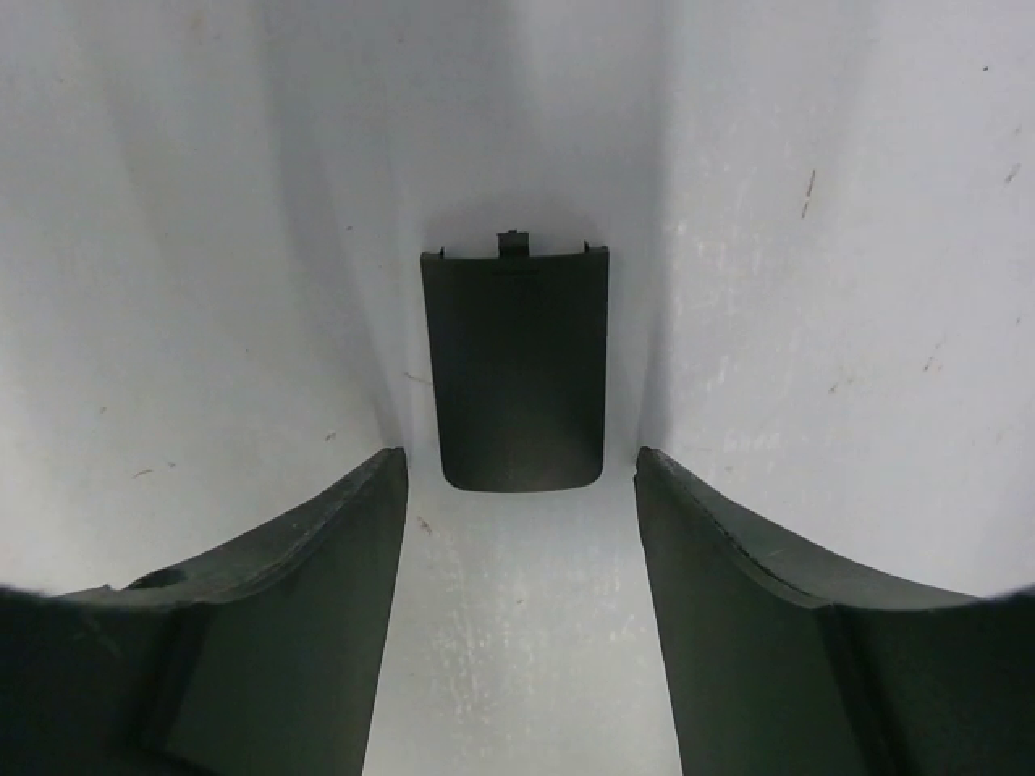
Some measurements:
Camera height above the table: 0.133 meters
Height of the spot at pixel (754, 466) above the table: 0.000 meters
